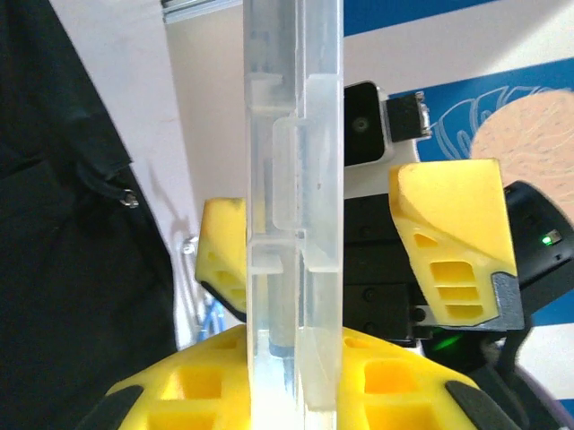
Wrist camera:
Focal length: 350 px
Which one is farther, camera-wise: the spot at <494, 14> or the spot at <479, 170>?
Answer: The spot at <494, 14>
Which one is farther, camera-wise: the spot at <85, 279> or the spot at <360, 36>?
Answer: The spot at <360, 36>
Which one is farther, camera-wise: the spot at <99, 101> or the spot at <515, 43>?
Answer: The spot at <515, 43>
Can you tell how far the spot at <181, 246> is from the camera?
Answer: 494 mm
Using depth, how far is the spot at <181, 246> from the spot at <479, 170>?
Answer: 448 mm
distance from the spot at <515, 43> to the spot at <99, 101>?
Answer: 605 mm
